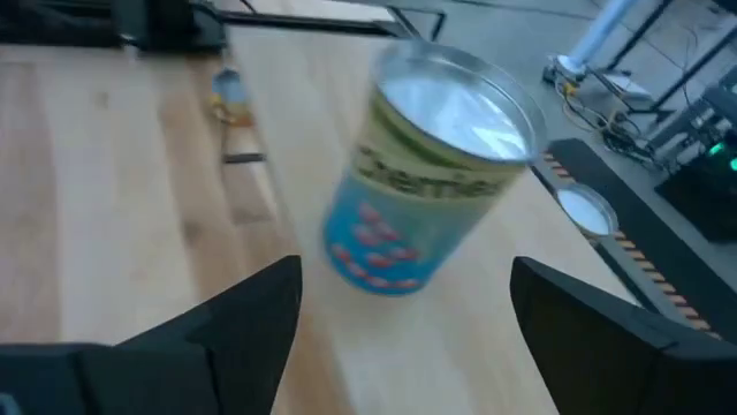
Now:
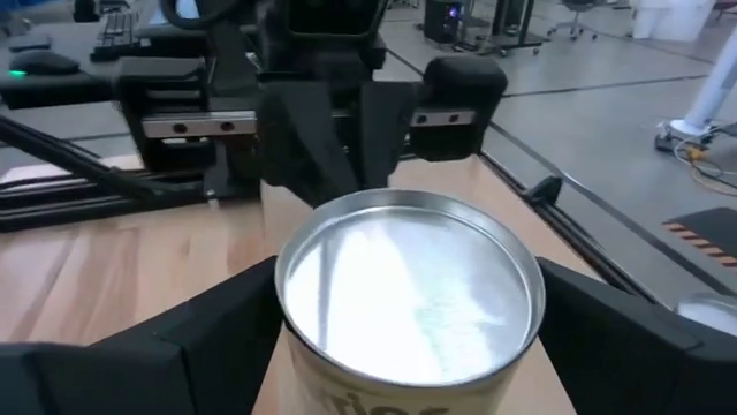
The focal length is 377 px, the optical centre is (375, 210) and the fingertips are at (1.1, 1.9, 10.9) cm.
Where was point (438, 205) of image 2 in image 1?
[481, 70]
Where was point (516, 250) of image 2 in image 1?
[529, 110]
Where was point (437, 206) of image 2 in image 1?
[480, 71]
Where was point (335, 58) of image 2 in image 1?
out of view
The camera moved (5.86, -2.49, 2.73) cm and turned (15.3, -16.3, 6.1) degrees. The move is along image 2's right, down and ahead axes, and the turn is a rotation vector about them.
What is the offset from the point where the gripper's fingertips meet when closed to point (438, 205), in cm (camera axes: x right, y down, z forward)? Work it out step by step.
In image 1: (481, 70)
Lens distortion: small
With the camera's turn undone = (481, 70) rotated by (-15.3, 16.3, -6.1) degrees = (586, 150)
Parallax in x = 586 - 438 = 148 px
Pixels from centre = 586 - 375 = 211 px
Depth = (focal length × move right - pixels from centre × move ahead) / parallax = (377 × 5.86 - 211 × 2.73) / 148 = (2209.22 - 576.03) / 148 = 1633.19 / 148 = 11.0 cm
Right of the camera = (x - centre x) × depth / focal length = (438 - 375) × 11.0 / 377 = 1.8 cm
Down from the camera = (y - centre y) × depth / focal length = (205 - 210) × 11.0 / 377 = -0.1 cm
From the fingertips = (right, down, depth) - fingertips = (1.8, -0.1, 11.0) - (1.1, 1.9, 10.9) = (0.7, -2.0, 0.1) cm
Between the fingers? no
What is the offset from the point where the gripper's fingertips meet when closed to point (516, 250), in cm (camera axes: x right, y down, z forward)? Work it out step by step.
In image 1: (529, 110)
Lens distortion: small
With the camera's turn undone = (529, 110) rotated by (-15.3, 16.3, -6.1) degrees = (656, 182)
Parallax in x = 656 - 516 = 140 px
Pixels from centre = 656 - 375 = 281 px
Depth = (focal length × move right - pixels from centre × move ahead) / parallax = (377 × 5.86 - 281 × 2.73) / 140 = (2209.22 - 767.13) / 140 = 1442.09 / 140 = 10.3 cm
Right of the camera = (x - centre x) × depth / focal length = (516 - 375) × 10.3 / 377 = 3.9 cm
Down from the camera = (y - centre y) × depth / focal length = (250 - 210) × 10.3 / 377 = 1.1 cm
From the fingertips = (right, down, depth) - fingertips = (3.9, 1.1, 10.3) - (1.1, 1.9, 10.9) = (2.8, -0.8, -0.6) cm
Between the fingers? maybe
